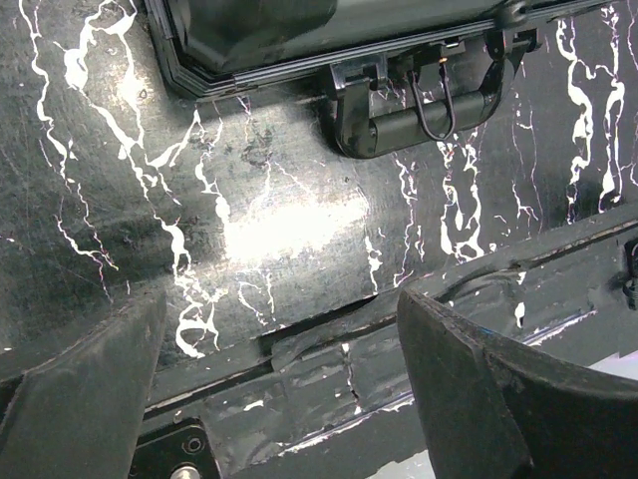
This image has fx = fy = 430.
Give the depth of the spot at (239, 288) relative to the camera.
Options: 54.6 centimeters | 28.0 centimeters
28.0 centimeters
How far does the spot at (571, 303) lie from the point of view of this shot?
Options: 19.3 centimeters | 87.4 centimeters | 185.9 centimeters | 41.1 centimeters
41.1 centimeters
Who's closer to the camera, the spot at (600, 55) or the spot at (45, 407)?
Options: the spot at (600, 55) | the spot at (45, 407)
the spot at (45, 407)
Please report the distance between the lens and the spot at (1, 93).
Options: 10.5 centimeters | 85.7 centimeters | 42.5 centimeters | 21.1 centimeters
21.1 centimeters
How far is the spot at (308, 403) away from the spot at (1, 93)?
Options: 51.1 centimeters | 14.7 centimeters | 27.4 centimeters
27.4 centimeters
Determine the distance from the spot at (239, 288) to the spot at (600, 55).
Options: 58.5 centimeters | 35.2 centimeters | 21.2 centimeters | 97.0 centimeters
35.2 centimeters
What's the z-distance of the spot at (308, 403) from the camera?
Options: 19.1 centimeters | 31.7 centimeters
31.7 centimeters
